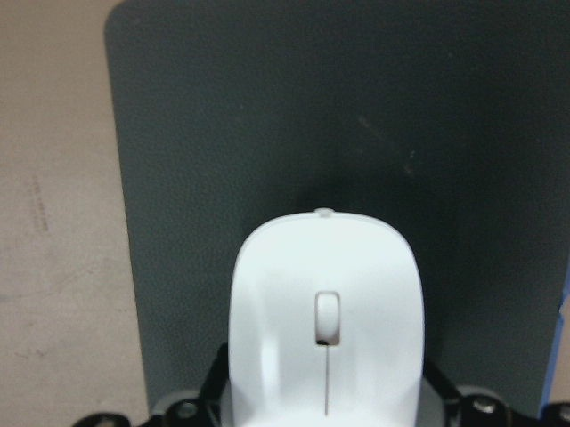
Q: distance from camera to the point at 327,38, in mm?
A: 136
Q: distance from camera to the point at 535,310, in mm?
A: 164
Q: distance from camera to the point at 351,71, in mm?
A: 138
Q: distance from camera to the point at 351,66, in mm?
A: 138
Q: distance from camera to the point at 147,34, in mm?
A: 135
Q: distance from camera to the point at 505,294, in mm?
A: 162
